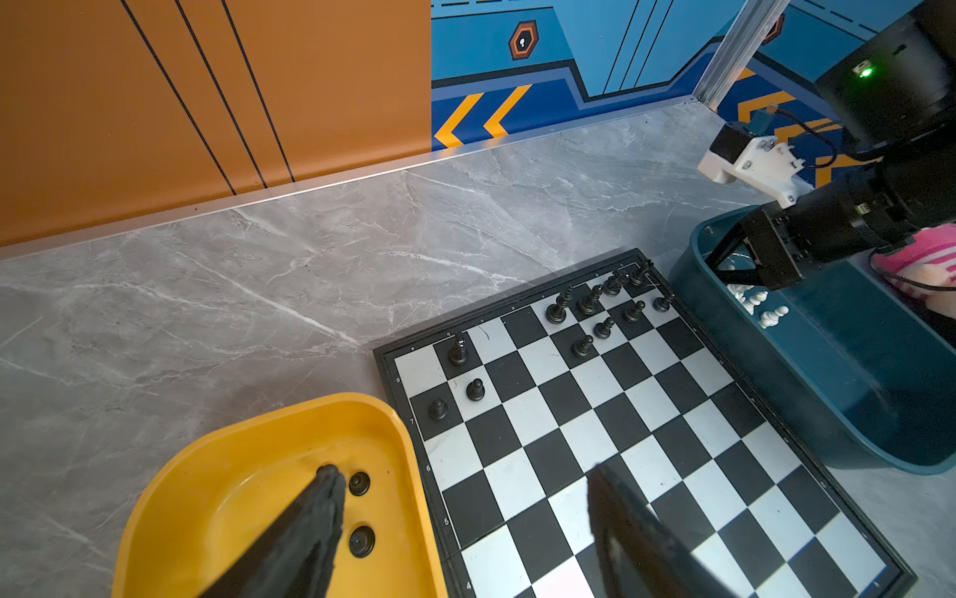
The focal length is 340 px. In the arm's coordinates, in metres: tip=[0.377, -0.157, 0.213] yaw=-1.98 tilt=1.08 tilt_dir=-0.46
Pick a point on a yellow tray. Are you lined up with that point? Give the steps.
Yellow tray: at (217, 495)
Where the gripper would land if lowered vertically: (441, 523)
Offset right in the picture ≈ -0.163 m
Offset up in the picture ≈ 0.018 m
Picture right, in the arm's axes = (cos(yaw), sin(yaw)) = (cos(-1.98), sin(-1.98)) = (-0.398, -0.917)
Picture up, in the arm's axes = (-sin(yaw), cos(yaw)) = (0.917, -0.398)
Move = offset right × picture right + offset up × picture up = -0.163 × (-0.398, -0.917) + 0.018 × (0.917, -0.398) = (0.081, 0.142) m
Target = tip + move = (0.377, -0.157) + (0.081, 0.142) = (0.458, -0.015) m
Distance to move = √(0.081² + 0.142²) = 0.163 m
Lined up (within 0.02 m)? 0.163 ≥ 0.02, so no
